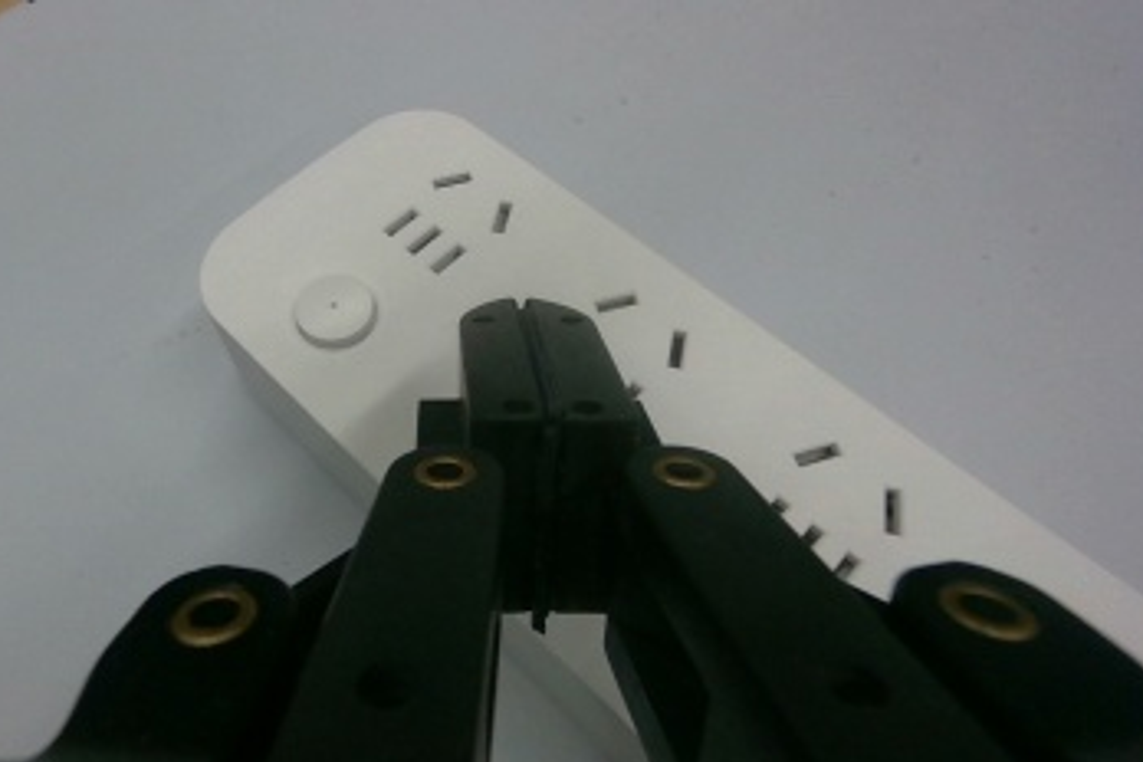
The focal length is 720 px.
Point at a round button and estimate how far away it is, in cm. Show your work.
Position in the image: (333, 307)
Opposite edges: (293, 312), (376, 312)
Apparent size = 376 - 293 = 83 px
Actual size ≈ 1.5 cm
Depth = focal length * actual size / apparent size = 720 * 1.5 / 83 = 13.0 cm
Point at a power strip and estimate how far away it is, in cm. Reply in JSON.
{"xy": [760, 408], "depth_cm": 11.9}
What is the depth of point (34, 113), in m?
0.197
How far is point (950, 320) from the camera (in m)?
0.161
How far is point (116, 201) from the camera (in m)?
0.182
